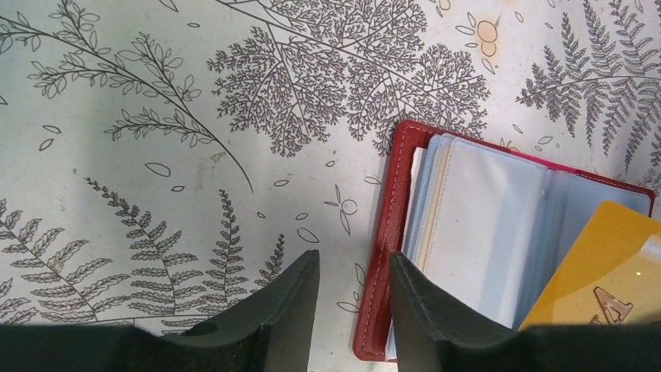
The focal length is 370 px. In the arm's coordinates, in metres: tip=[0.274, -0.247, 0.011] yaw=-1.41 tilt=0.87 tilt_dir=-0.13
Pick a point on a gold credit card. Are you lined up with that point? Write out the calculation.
Gold credit card: pixel (639, 274)
Spot straight below the gripper: (348, 254)
Gap right in the picture ~ 0.114 m
Gap up in the picture ~ -0.008 m
Picture right, in the arm's axes = (cos(yaw), sin(yaw)) = (cos(-1.41), sin(-1.41)) = (0.160, -0.987)
Picture up, in the arm's axes = (-sin(yaw), cos(yaw)) = (0.987, 0.160)
Move = gap right * picture right + gap up * picture up = 0.114 * (0.160, -0.987) + (-0.008) * (0.987, 0.160) = (0.010, -0.114) m
Goal = tip + move = (0.274, -0.247) + (0.010, -0.114) = (0.284, -0.361) m
Length of the move = sqrt(0.010**2 + (-0.114)**2) = 0.114 m
Lined up (within 0.02 m)? 0.114 >= 0.02, so no
